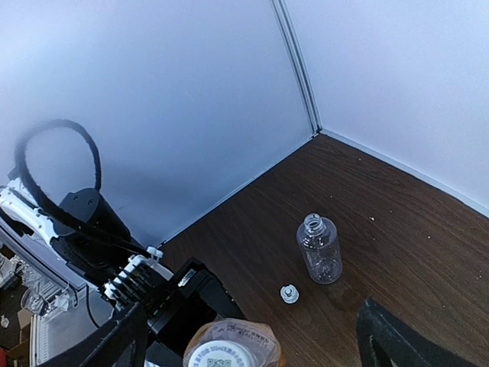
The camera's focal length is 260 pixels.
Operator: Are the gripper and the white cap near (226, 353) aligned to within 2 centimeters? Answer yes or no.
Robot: No.
